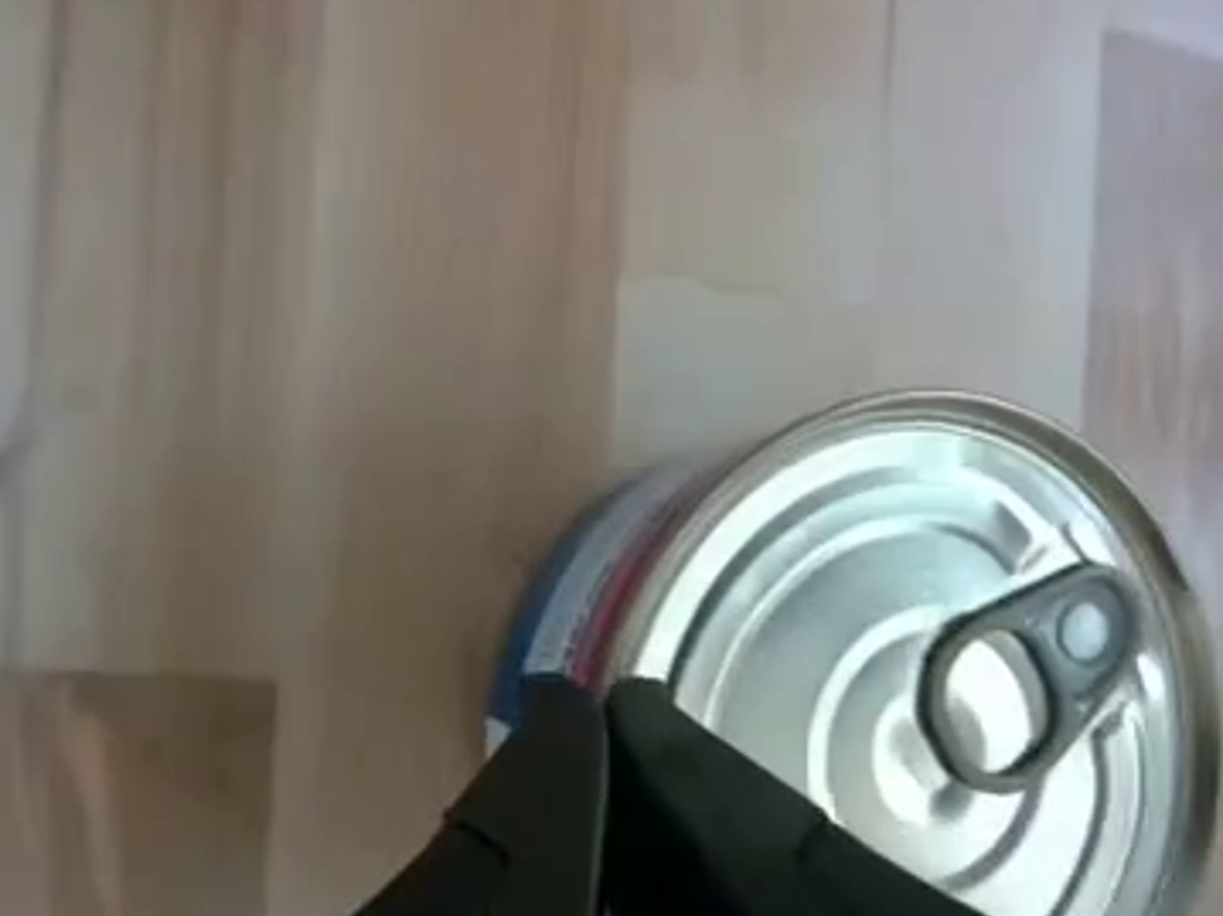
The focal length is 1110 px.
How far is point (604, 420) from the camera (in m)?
0.154
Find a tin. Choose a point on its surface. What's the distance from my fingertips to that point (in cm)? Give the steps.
Where the fingertips would meet: pixel (593, 739), depth ≈ 11.0 cm
Tin: pixel (894, 587), depth ≈ 13.6 cm
Forward = object depth - fingertip depth = 13.6 - 11.0 = 2.6 cm
Right of the fingertips ≈ 4.0 cm
Down from the fingertips ≈ -1.4 cm
Distance = √(forward² + right² + down²) = √(2.6² + 4.0² + (-1.4)²) = 5.0 cm
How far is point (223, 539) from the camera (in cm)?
13.7
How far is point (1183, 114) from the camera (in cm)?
19.0
